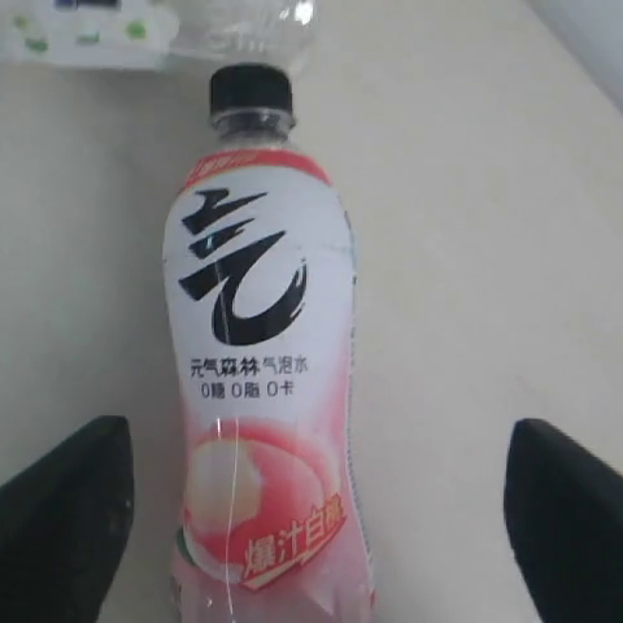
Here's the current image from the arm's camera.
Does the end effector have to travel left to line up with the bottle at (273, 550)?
Yep

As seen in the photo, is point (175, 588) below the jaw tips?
Yep

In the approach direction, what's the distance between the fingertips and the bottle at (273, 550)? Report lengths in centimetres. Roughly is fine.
5 centimetres

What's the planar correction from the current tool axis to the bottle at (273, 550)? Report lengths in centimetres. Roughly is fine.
Left by 1 centimetre; down by 6 centimetres

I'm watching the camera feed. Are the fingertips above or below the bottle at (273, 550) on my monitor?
Above

